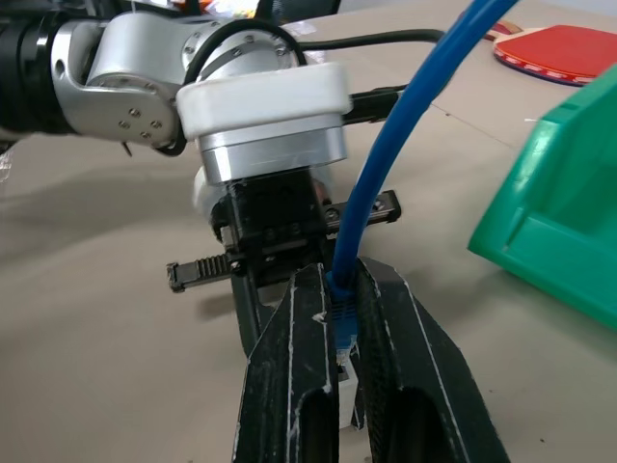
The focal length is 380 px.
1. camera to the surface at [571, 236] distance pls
16 cm
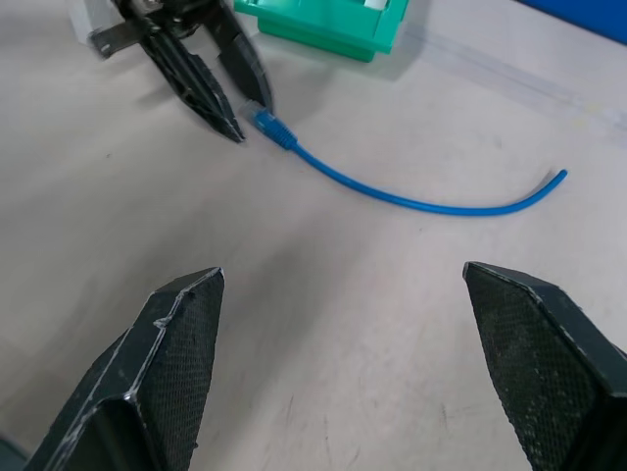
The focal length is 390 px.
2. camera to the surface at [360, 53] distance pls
29 cm
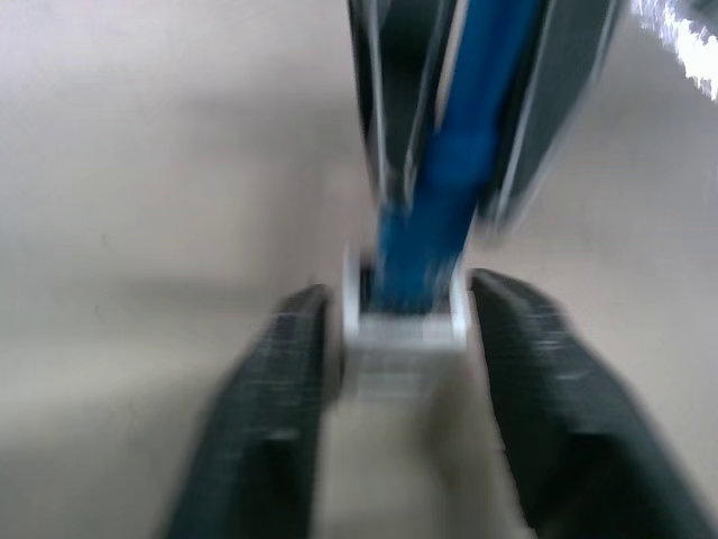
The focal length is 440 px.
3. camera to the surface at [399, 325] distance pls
9 cm
